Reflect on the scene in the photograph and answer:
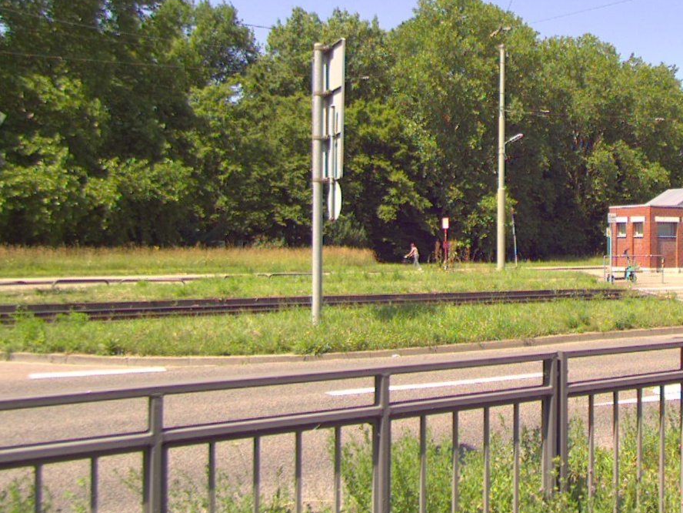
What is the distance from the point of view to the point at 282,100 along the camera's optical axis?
56044 millimetres

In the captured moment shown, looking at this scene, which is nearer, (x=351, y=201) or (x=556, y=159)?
(x=351, y=201)

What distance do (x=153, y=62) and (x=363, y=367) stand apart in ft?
141

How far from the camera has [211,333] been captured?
443 inches

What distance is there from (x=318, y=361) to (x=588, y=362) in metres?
3.52

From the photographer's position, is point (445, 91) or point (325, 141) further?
point (445, 91)

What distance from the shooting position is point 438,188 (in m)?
58.7

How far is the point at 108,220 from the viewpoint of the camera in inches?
1660

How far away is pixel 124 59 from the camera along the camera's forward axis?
157 ft

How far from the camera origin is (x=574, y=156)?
232 ft

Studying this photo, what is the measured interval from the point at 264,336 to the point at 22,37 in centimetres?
3674

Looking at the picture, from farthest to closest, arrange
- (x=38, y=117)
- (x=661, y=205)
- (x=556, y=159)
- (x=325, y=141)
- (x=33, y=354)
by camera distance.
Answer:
1. (x=556, y=159)
2. (x=38, y=117)
3. (x=661, y=205)
4. (x=325, y=141)
5. (x=33, y=354)

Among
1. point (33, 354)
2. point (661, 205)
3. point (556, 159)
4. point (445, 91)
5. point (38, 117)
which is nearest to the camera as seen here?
point (33, 354)

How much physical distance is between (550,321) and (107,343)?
23.1ft

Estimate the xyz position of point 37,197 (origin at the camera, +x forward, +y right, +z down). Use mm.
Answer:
(37614, -13652, -2610)

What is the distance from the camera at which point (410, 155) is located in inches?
2242

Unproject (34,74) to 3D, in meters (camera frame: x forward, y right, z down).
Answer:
(40.83, -15.00, -8.73)

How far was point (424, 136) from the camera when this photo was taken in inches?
2254

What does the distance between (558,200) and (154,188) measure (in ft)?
146

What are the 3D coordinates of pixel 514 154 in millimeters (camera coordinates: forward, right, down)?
(63135, 14716, -8331)

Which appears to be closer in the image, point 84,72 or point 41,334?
point 41,334

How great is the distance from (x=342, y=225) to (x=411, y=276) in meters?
29.5

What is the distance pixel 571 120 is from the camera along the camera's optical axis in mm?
71339
